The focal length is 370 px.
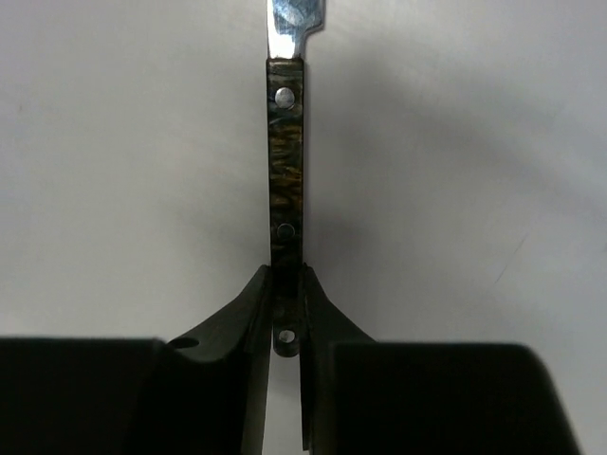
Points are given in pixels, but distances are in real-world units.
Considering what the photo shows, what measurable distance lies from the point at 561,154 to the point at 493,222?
31 mm

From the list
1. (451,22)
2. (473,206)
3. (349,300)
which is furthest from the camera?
(349,300)

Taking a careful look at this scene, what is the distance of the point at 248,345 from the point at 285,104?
0.270 ft

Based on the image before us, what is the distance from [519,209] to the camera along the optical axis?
135 millimetres

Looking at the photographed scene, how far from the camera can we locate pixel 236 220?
149 millimetres

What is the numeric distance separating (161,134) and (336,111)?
6.6 centimetres

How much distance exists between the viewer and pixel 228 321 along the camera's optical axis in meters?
0.089

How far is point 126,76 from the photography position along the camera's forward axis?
0.432ft

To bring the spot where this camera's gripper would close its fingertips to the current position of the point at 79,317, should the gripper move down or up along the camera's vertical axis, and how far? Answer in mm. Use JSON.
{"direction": "down", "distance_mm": 24}

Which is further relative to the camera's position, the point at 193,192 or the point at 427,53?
the point at 193,192

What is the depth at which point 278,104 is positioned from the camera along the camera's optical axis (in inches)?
4.90

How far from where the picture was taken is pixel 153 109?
13.5 cm

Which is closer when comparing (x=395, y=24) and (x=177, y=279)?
(x=395, y=24)

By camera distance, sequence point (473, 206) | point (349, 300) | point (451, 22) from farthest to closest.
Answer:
point (349, 300) > point (473, 206) > point (451, 22)

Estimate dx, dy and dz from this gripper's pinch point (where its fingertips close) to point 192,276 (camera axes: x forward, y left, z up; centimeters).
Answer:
(1.2, 4.2, -0.2)

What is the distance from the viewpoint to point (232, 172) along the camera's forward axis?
142 millimetres

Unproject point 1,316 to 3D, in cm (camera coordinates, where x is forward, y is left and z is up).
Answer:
(18.2, 15.0, -4.1)

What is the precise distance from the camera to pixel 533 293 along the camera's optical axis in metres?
0.148

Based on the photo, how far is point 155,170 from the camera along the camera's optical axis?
14.4cm

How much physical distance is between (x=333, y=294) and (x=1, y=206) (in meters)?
0.148

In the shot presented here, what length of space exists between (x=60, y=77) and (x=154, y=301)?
0.097 m

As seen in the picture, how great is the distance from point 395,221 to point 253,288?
6.2 centimetres

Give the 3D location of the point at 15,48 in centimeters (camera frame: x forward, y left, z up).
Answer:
(13.2, 10.4, 6.6)

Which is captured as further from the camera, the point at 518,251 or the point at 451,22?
the point at 518,251

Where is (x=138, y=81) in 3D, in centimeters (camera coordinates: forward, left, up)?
(13.2, 5.9, 5.5)

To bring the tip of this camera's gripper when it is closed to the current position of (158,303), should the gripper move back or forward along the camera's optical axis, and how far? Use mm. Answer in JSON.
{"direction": "forward", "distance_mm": 19}

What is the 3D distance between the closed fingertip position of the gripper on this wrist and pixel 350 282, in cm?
2.6
